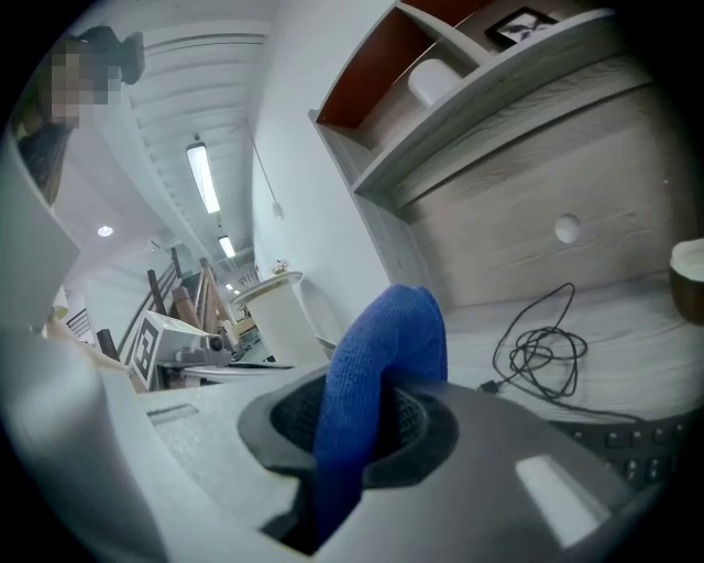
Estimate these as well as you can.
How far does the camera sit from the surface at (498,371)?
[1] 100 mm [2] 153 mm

2

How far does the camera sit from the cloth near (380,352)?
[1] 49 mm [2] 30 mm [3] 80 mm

3

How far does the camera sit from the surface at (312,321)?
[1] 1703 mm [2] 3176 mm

1

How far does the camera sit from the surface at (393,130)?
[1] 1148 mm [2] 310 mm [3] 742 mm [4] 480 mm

2

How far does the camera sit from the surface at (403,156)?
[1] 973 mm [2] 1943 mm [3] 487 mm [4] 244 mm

4

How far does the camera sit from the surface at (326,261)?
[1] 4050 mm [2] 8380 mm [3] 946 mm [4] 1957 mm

3

